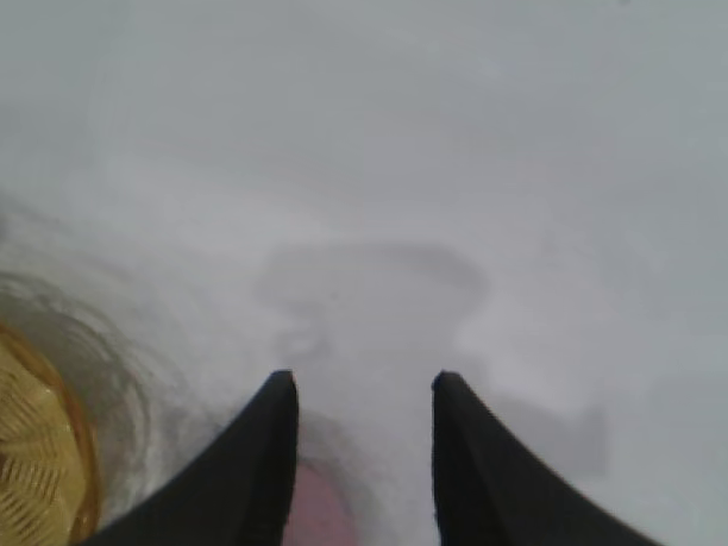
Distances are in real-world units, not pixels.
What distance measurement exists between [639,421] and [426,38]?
0.18m

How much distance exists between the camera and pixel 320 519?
224mm

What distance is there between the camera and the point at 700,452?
22.6cm

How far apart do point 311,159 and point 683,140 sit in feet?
0.50

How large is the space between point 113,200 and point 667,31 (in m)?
0.24

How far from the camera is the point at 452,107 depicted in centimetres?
25.5

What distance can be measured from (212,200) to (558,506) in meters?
0.20

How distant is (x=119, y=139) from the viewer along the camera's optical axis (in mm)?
256

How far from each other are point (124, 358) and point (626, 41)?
24.4cm

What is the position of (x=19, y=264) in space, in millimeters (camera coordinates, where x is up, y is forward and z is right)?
(3, 248, -138)

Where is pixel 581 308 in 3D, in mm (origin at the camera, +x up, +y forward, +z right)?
(-14, 238, 84)

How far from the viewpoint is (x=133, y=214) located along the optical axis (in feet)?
0.82

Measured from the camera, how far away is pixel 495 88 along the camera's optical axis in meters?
0.26

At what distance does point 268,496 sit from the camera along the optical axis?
0.09 metres

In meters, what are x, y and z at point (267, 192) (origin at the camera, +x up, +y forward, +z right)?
(0.033, 0.251, -0.040)

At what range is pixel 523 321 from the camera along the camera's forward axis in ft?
0.78

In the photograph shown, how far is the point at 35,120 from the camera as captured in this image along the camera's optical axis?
0.847ft
